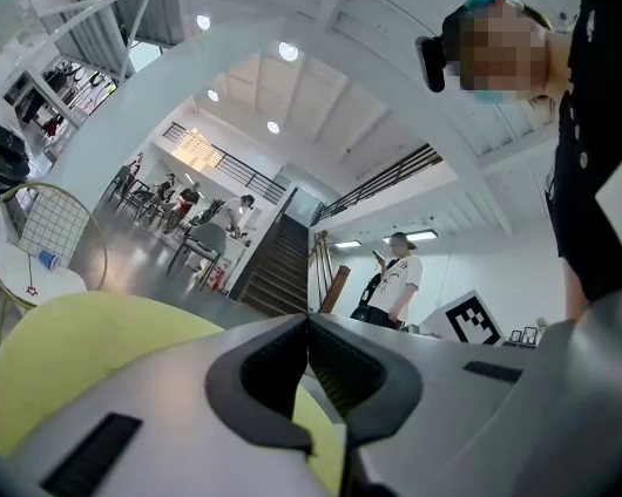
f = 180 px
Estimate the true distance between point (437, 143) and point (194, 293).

about 2.99 m

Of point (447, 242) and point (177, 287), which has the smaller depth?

point (177, 287)

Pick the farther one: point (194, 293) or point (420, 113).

point (194, 293)

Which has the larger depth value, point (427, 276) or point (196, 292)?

point (427, 276)

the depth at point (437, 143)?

about 1.31 m

